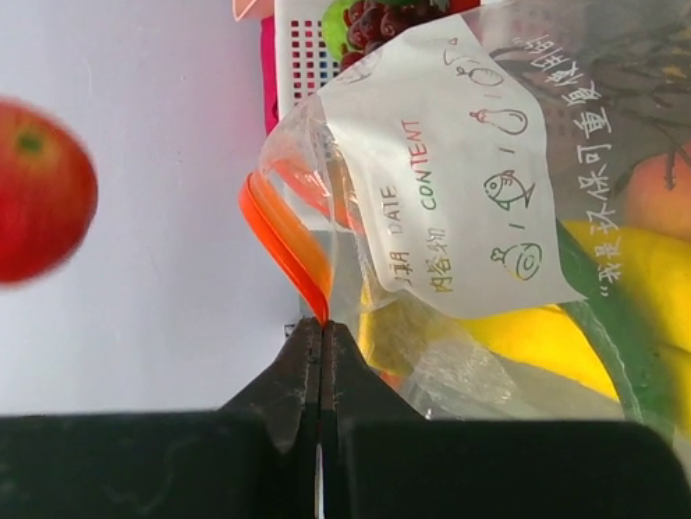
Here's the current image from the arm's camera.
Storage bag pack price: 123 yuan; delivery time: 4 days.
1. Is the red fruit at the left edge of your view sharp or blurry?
Slightly blurry
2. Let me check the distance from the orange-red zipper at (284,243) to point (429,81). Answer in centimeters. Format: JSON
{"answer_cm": 6.3}
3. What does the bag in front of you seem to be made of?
It seems to be made of clear plastic.
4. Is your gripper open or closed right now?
Closed, or nearly so
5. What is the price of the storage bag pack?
The storage bag pack costs 123 yuan.
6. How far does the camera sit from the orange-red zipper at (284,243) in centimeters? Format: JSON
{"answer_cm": 14.0}
